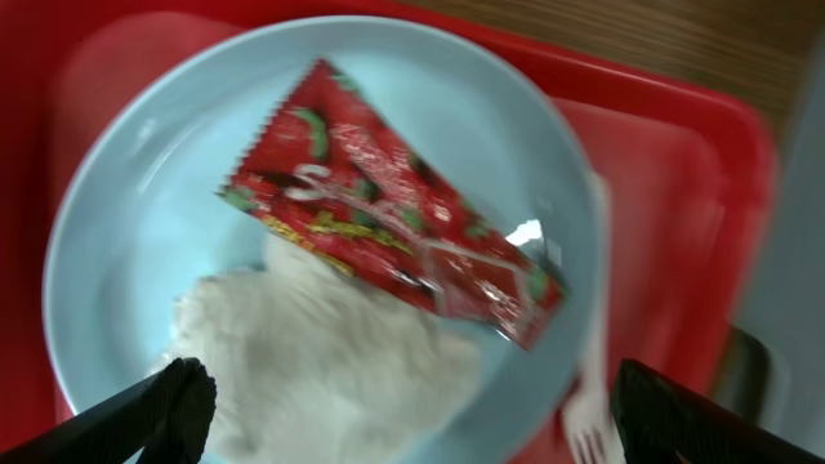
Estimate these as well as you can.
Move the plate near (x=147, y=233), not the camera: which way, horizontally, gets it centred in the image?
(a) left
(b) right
b
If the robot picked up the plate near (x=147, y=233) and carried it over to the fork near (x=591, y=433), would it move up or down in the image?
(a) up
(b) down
b
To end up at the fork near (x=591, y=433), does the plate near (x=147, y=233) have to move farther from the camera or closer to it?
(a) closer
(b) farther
b
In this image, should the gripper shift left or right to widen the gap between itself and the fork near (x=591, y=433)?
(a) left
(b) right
a
